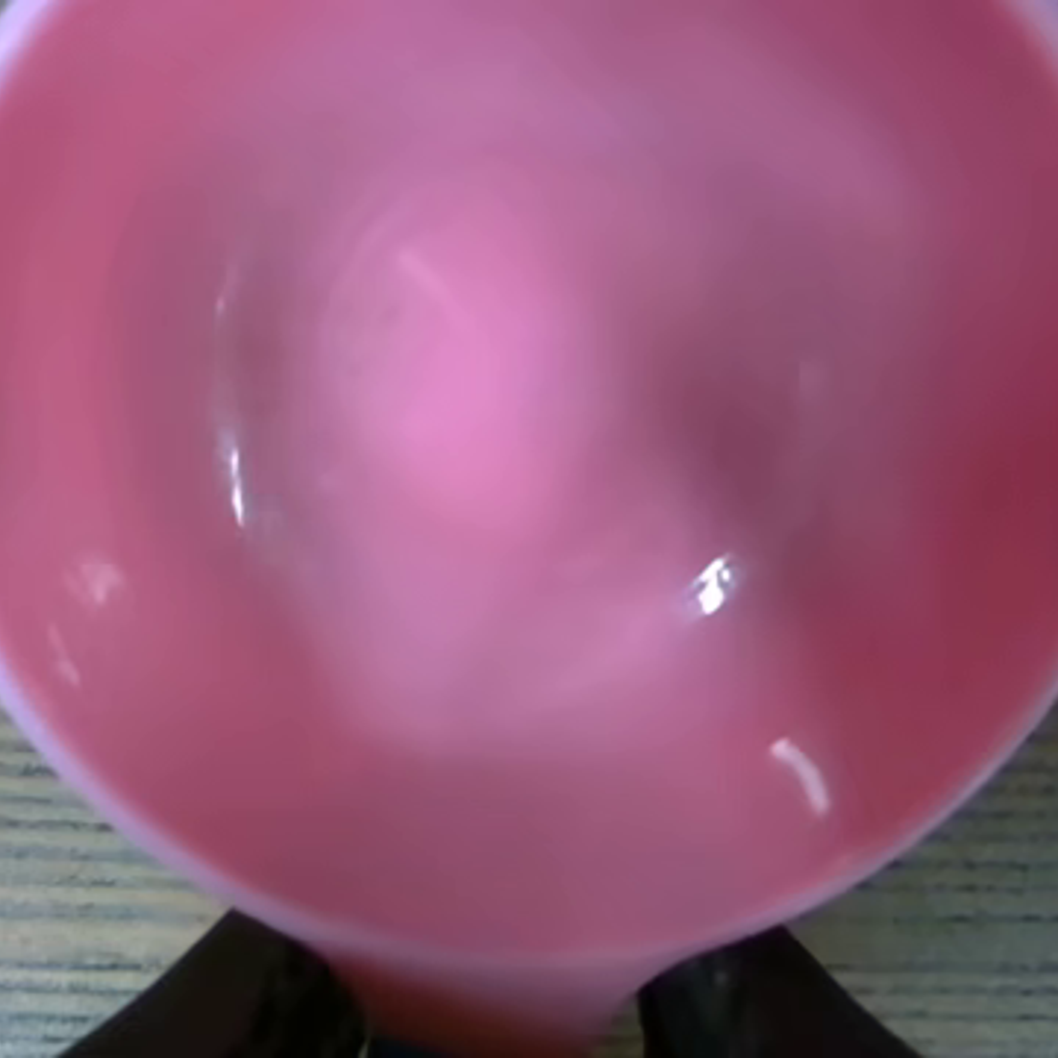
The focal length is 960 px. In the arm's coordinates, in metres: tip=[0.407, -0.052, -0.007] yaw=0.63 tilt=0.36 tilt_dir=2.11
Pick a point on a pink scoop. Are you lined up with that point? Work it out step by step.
Pink scoop: pixel (506, 427)
Going straight down, the gripper lands at: (511, 869)
Offset right in the picture ≈ 0.000 m
Offset up in the picture ≈ 0.044 m
Picture right, in the arm's axes = (cos(yaw), sin(yaw)) = (cos(0.63), sin(0.63)) = (0.808, 0.589)
Picture up, in the arm's axes = (-sin(yaw), cos(yaw)) = (-0.589, 0.808)
Move = offset right × picture right + offset up × picture up = 0.000 × (0.808, 0.589) + 0.044 × (-0.589, 0.808) = (-0.026, 0.036) m
Goal = tip + move = (0.407, -0.052) + (-0.026, 0.036) = (0.381, -0.016) m
Distance to move = √((-0.026)² + 0.036²) = 0.044 m
Lined up (within 0.02 m)? 0.044 ≥ 0.02, so no
